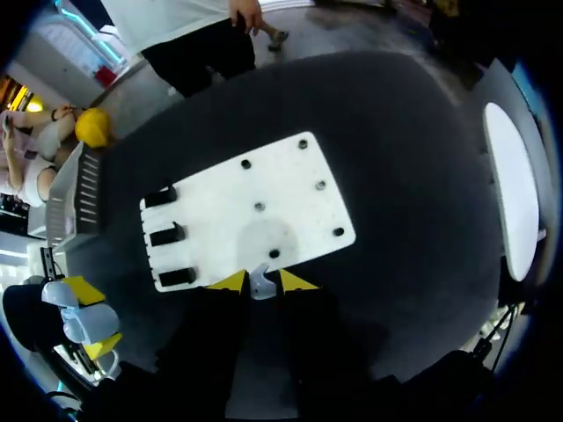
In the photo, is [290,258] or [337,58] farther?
[337,58]

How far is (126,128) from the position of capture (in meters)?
1.350

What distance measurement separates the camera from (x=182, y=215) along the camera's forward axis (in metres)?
0.245

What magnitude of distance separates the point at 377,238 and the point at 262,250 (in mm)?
145

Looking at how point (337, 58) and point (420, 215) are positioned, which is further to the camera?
point (337, 58)

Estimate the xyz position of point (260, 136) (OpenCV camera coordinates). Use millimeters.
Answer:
(-15, -98, 253)

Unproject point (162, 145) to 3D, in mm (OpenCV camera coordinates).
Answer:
(-197, -109, 283)

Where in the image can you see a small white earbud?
[261,282]

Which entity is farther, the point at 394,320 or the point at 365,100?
the point at 365,100

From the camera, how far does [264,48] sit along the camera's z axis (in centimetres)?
122.5

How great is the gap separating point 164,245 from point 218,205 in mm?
110

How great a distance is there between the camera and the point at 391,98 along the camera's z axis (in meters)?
0.231

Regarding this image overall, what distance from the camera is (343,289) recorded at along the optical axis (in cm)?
19.9

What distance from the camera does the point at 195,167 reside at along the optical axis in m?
0.261

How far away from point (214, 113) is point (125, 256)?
30.1cm

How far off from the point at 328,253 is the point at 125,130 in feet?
6.859

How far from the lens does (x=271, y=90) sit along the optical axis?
268 millimetres

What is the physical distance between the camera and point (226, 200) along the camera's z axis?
23.9 cm
